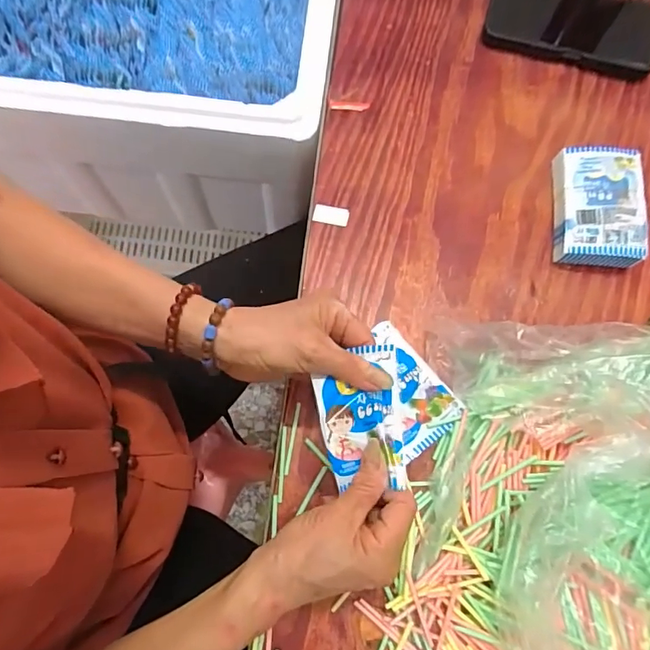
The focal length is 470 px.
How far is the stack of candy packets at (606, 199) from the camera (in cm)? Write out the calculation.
Edges: (600, 146), (600, 268)
Actual size ≈ 11.0 cm
Size in pixels = 268 - 146 = 122 px
Depth = focal length · actual size / size in pixels = 470 · 11.0 / 122 = 42.4 cm
